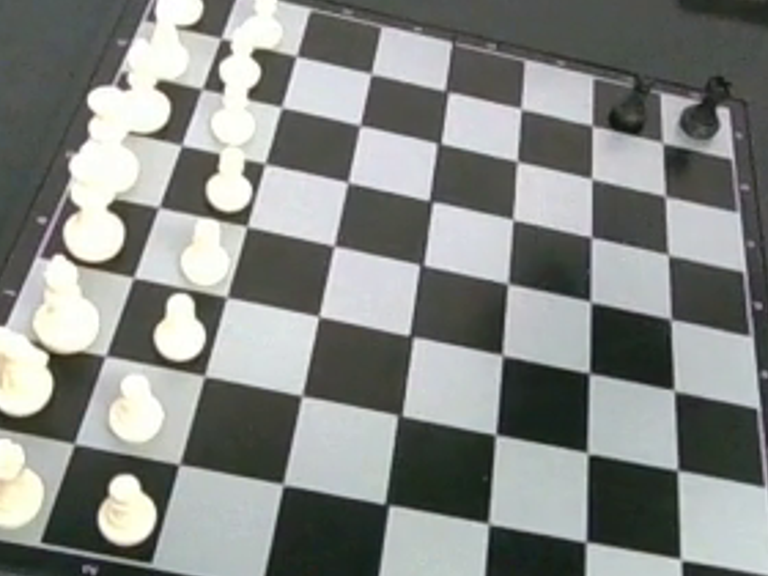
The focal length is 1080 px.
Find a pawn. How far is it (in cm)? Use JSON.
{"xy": [130, 511], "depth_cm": 30.3}
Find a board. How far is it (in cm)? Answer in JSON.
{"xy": [470, 440], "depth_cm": 35.1}
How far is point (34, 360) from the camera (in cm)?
30.9
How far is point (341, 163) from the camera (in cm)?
41.3
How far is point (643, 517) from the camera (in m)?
0.35
